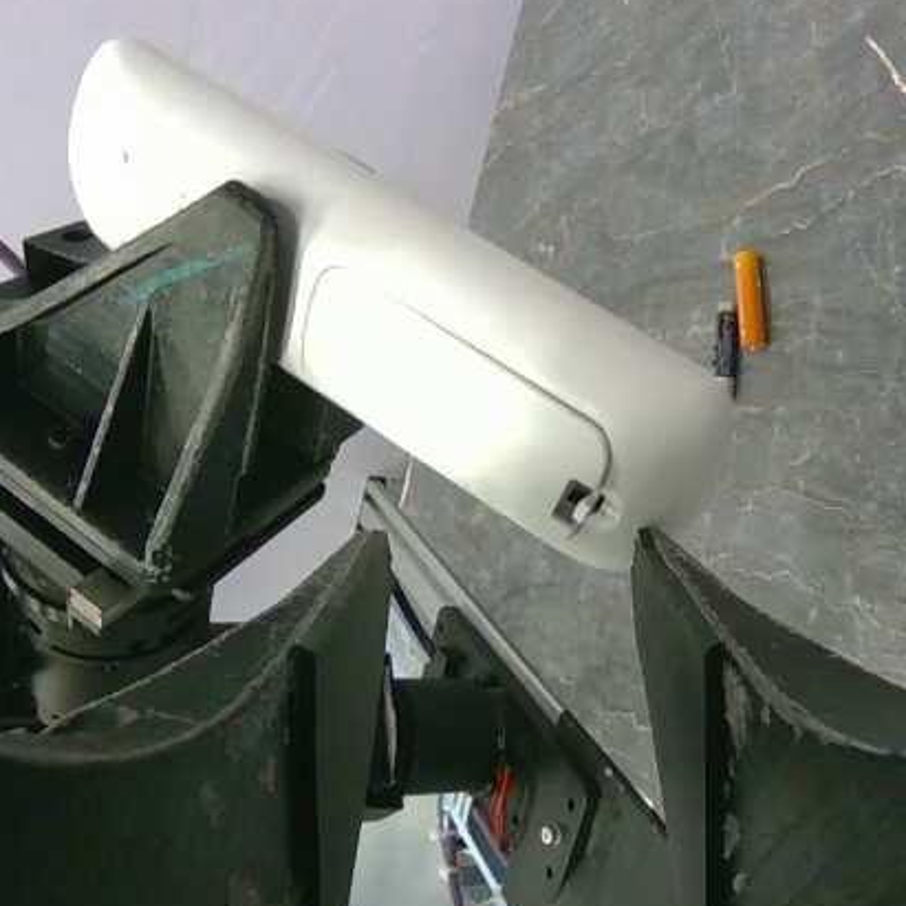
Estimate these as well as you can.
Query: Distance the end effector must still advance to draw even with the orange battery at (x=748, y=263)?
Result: Roughly 21.0 cm ahead of the tips.
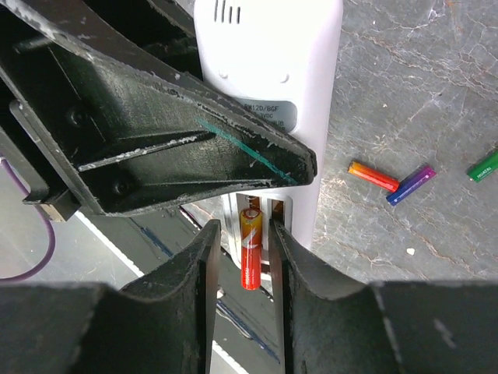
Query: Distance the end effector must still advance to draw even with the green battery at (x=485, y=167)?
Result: Roughly 7.5 cm ahead of the tips.
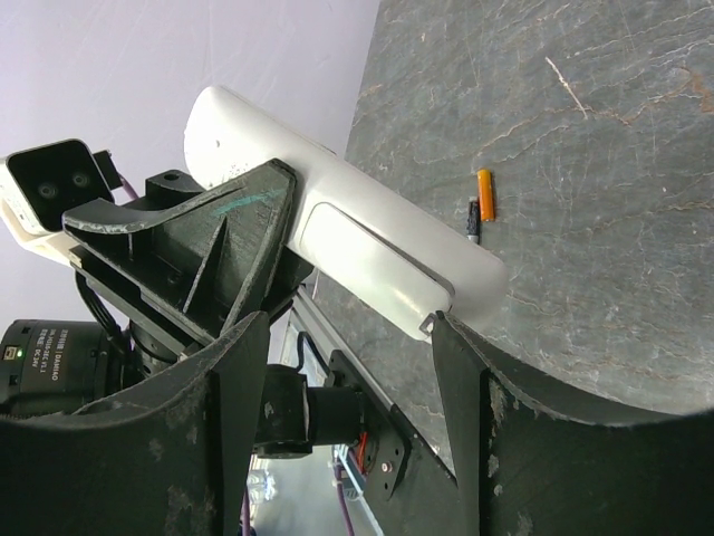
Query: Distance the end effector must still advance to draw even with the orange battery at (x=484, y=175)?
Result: Roughly 20.4 cm ahead of the tips.
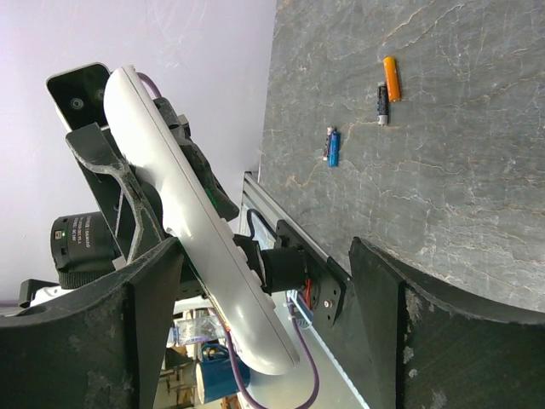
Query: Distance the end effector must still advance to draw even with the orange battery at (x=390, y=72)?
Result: Roughly 21.7 cm ahead of the tips.
